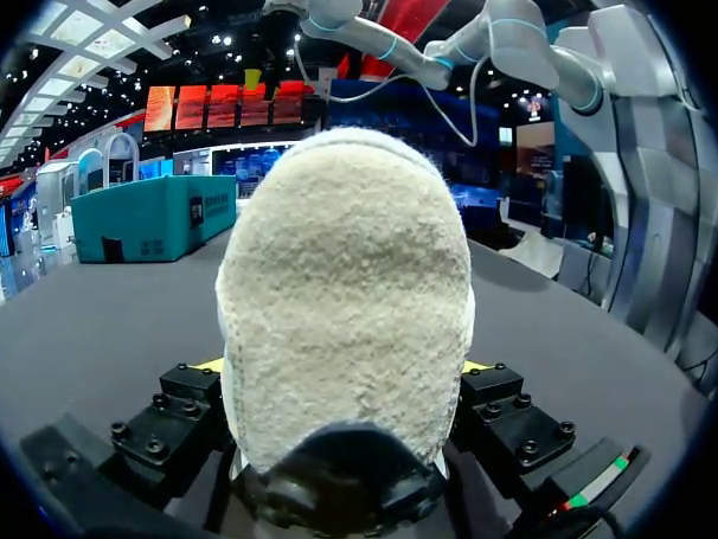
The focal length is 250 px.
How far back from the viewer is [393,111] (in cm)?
216.2

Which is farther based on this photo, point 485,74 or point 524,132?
point 524,132

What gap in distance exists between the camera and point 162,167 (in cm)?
391.9

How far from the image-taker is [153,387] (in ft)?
0.350

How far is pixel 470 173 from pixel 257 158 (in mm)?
4200

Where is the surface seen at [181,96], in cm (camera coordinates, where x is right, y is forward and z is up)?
(-383.6, 342.5, 376.0)

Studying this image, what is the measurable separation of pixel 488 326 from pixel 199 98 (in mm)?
6138

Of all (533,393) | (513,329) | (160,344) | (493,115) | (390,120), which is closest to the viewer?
(533,393)

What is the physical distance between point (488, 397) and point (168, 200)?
1.428ft

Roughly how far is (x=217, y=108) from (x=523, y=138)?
20.132ft

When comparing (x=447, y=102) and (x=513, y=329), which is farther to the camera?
(x=447, y=102)

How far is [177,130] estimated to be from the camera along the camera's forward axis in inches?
146.79

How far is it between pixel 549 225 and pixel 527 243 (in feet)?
1.325

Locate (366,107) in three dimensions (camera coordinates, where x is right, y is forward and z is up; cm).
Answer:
(8.6, 210.9, 160.3)

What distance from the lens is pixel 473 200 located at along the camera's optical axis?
8.772ft

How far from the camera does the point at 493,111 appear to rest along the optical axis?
2368 mm

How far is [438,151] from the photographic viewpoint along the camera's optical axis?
2396 mm

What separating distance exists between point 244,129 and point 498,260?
5481 millimetres

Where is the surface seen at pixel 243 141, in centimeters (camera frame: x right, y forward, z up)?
(-239.9, 434.3, 266.6)

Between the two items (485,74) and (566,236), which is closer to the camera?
(566,236)

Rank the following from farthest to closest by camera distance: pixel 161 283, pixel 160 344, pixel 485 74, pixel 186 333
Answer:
pixel 485 74 → pixel 161 283 → pixel 186 333 → pixel 160 344

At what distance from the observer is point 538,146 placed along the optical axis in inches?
124.43

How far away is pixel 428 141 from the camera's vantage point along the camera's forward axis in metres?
2.339
